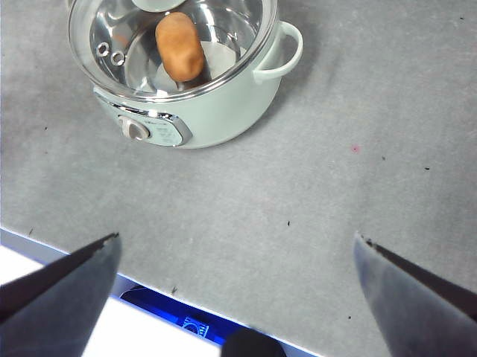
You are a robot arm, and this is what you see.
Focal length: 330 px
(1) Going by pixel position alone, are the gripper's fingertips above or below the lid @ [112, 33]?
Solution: below
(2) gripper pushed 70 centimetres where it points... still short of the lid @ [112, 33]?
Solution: no
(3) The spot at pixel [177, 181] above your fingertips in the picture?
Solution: yes
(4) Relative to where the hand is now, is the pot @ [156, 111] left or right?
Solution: left
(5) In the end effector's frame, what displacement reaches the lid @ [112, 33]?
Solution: 16.3 centimetres to the left, then 8.8 centimetres up, then 34.0 centimetres forward
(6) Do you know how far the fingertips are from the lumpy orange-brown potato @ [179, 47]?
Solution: approx. 32.5 centimetres
